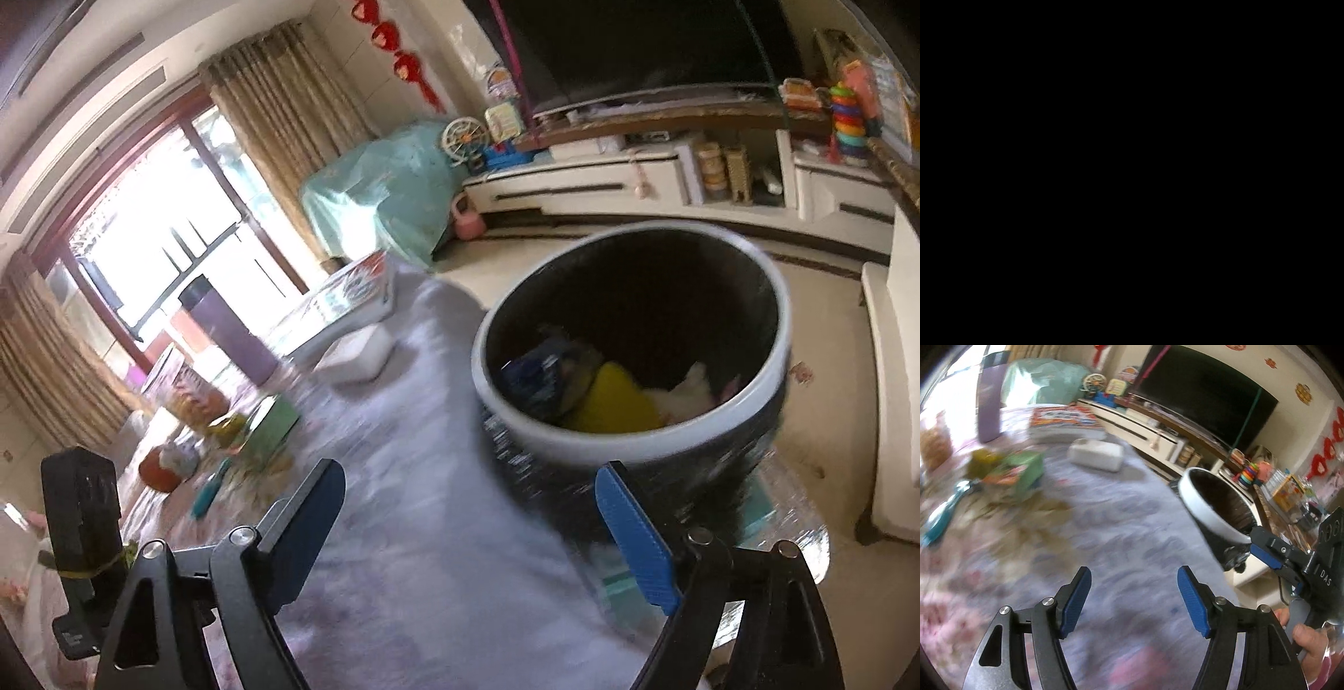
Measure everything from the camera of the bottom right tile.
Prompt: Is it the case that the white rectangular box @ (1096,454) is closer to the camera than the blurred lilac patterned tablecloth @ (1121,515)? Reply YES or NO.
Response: NO.

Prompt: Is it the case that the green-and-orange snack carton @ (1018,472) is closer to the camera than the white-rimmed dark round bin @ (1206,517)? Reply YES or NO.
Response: YES.

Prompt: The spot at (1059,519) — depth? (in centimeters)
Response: 14.9 cm.

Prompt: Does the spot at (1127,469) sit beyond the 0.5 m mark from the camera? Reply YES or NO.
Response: NO.

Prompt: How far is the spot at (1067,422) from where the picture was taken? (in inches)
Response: 9.4 in.

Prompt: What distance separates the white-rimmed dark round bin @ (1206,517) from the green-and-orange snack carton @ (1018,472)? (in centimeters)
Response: 24.8 cm.

